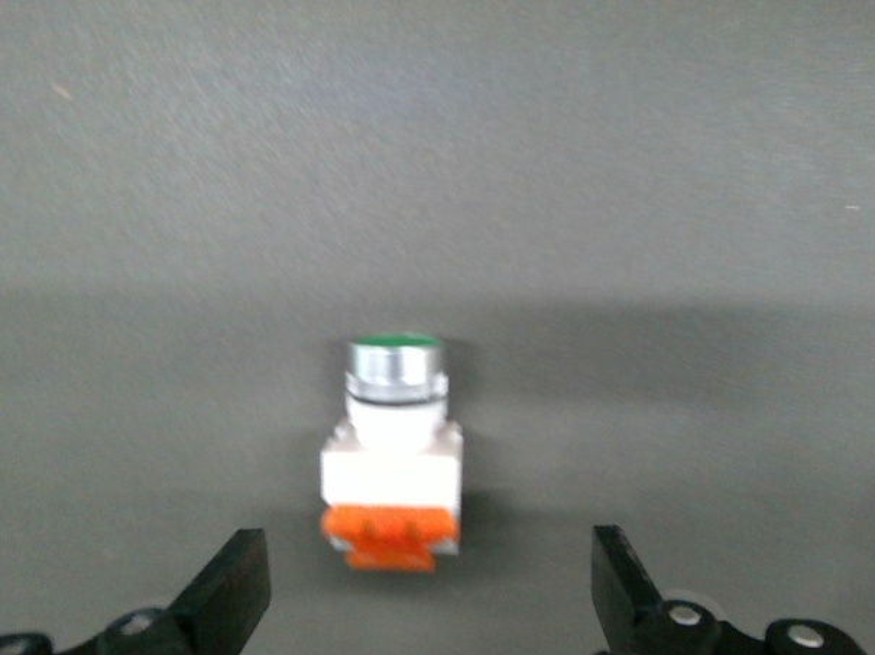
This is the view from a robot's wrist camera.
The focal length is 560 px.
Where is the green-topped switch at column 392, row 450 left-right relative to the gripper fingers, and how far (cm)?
Left 1.0 cm
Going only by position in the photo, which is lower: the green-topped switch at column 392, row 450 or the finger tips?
The finger tips
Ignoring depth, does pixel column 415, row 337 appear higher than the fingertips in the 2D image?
Yes
